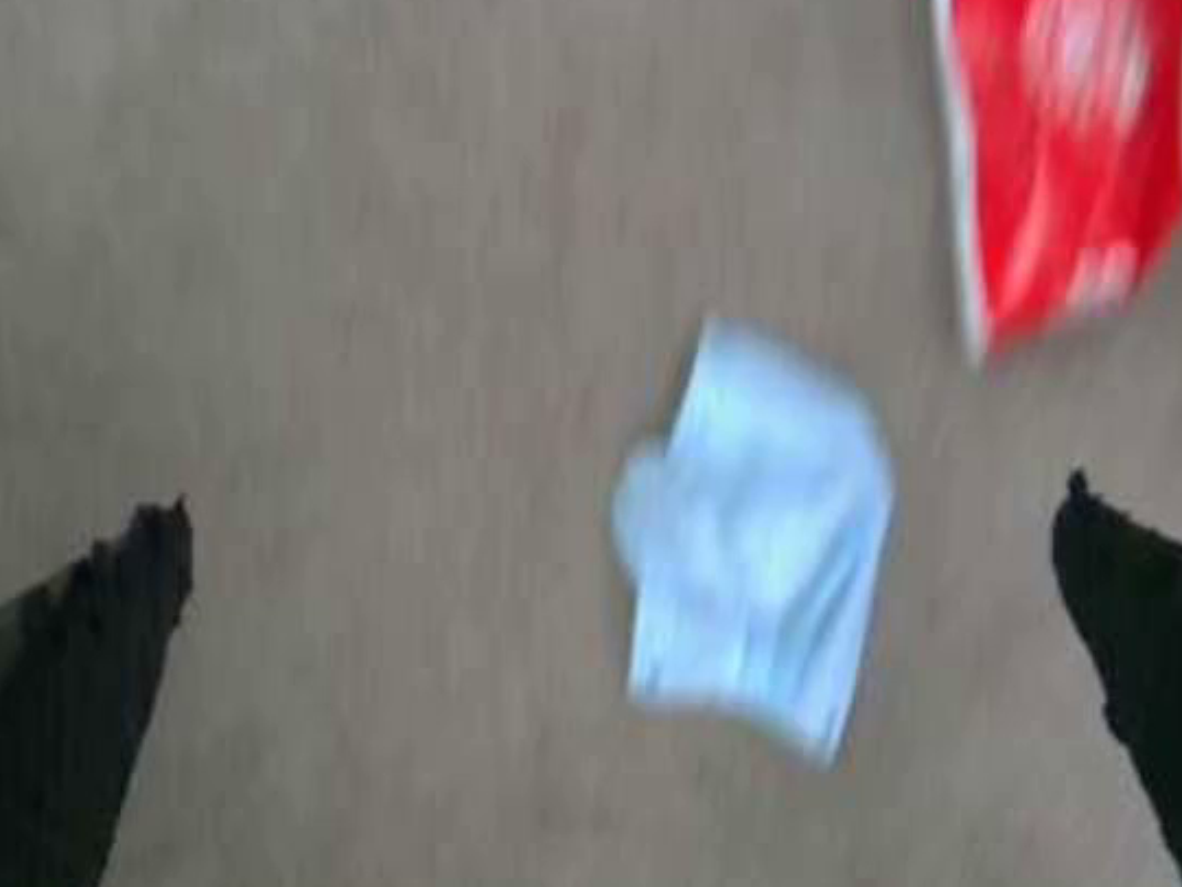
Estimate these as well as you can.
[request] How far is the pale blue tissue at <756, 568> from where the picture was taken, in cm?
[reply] 43.8
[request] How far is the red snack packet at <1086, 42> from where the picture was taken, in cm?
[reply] 44.3
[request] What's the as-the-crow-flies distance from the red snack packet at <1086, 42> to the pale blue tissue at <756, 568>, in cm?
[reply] 21.6
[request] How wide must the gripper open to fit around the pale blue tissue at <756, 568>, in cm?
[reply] 11.5
